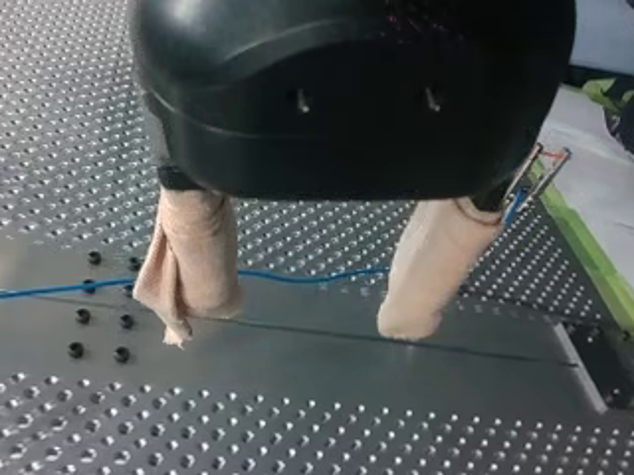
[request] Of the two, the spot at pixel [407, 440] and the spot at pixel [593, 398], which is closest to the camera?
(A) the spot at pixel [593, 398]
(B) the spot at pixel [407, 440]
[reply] B
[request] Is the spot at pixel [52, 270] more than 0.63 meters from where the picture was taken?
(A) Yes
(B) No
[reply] B
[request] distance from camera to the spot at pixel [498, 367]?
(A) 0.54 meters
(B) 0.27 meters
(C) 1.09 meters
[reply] A
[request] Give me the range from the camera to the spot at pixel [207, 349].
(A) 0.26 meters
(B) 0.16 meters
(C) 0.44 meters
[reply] C
